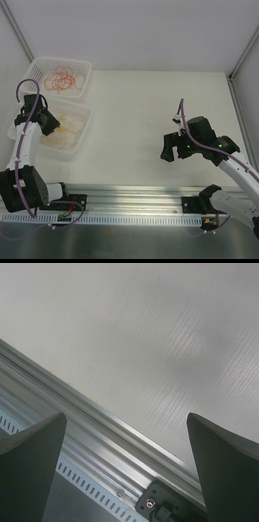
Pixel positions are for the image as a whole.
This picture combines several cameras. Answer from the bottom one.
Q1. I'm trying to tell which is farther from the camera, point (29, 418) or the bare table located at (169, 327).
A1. Point (29, 418).

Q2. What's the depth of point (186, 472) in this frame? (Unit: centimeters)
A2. 30.8 centimetres.

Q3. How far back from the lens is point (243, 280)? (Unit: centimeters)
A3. 23.4 centimetres.

